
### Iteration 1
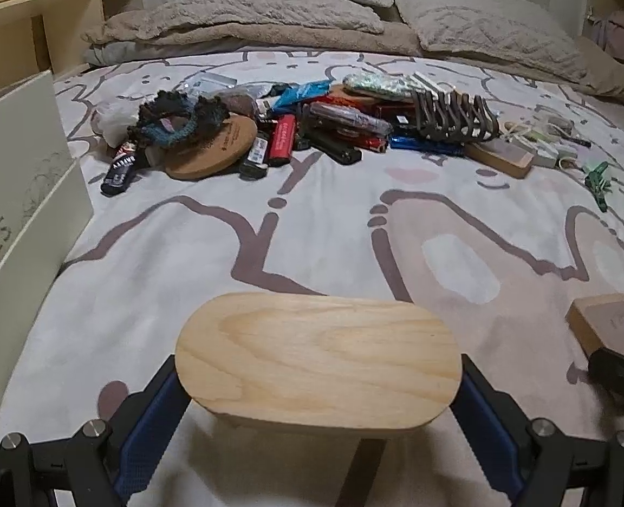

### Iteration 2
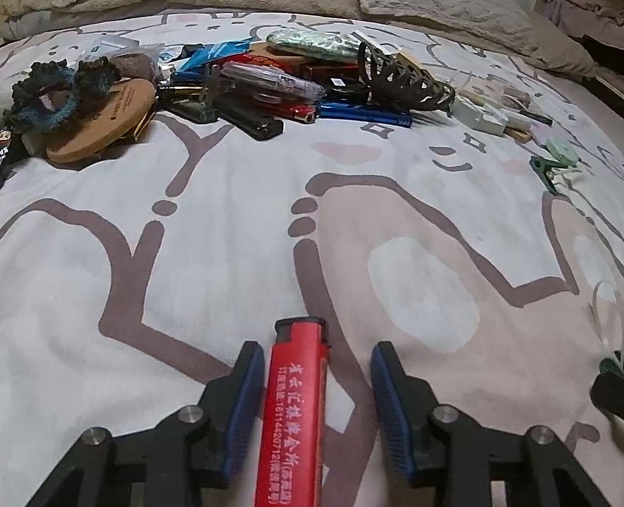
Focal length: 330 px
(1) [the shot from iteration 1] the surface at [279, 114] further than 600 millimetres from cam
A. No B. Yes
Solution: A
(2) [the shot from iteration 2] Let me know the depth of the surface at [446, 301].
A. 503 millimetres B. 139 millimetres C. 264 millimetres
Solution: B
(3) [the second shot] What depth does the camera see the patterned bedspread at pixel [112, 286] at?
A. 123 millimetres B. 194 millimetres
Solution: A
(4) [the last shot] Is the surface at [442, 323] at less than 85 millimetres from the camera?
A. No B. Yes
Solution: A
